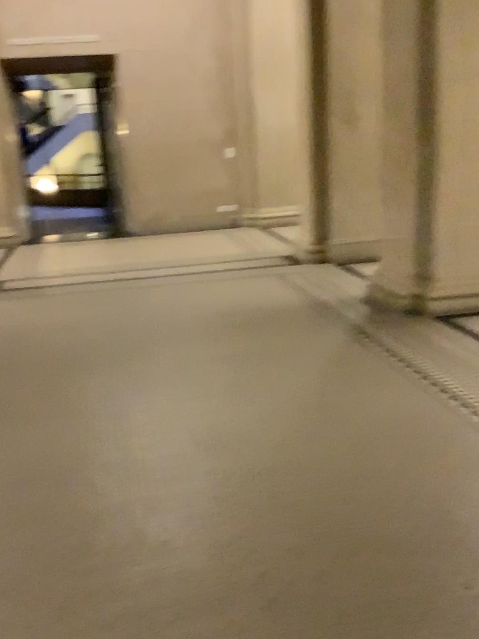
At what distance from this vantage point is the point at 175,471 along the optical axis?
354 centimetres

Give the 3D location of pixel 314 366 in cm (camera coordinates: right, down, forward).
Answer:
(48, 31, 492)

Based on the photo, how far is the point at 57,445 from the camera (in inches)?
153

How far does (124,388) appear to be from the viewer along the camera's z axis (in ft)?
15.4

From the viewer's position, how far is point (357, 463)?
11.5 feet

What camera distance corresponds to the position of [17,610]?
250cm

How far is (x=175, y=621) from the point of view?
7.93 feet

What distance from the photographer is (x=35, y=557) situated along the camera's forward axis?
9.27ft

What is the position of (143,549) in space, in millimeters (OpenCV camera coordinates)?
(-363, 867, 2854)

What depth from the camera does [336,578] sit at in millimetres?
2609

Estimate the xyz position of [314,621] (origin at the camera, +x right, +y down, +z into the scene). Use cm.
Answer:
(24, 95, 238)

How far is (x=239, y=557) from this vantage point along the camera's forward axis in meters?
2.78
